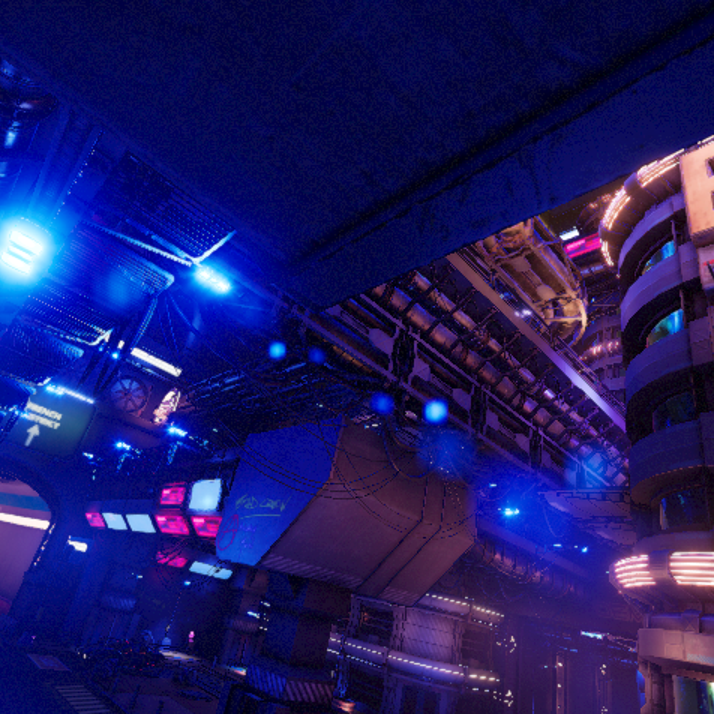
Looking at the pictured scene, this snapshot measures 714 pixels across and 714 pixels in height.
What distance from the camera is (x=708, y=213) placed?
46.8ft

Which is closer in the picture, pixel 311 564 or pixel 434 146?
pixel 434 146

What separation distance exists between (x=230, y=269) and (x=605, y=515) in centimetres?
1940

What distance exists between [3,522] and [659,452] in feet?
198

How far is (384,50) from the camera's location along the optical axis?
0.79 meters

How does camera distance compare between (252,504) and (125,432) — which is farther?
(125,432)

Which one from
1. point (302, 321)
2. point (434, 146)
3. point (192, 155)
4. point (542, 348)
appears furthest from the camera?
point (542, 348)

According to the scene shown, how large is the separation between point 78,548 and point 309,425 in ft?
74.6

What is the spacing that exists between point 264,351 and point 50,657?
3123 centimetres

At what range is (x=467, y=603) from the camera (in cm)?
3685

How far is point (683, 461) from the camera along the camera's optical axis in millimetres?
13290

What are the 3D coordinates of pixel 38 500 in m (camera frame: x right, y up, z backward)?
(-31.20, -14.07, -45.58)

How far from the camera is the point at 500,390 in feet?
74.8

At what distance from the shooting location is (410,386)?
697 inches

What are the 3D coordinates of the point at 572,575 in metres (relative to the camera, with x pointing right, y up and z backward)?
(16.11, -16.43, -35.76)

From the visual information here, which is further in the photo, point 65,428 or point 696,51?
point 65,428

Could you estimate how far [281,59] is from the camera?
0.84 metres

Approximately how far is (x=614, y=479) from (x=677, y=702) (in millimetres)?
19496

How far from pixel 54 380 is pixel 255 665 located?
111 ft

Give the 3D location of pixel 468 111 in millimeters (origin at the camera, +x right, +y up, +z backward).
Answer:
(192, 422, -854)

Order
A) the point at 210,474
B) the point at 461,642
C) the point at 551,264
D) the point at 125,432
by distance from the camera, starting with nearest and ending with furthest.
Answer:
the point at 551,264, the point at 210,474, the point at 461,642, the point at 125,432

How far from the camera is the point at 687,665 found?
11514mm

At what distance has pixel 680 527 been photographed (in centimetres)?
1331
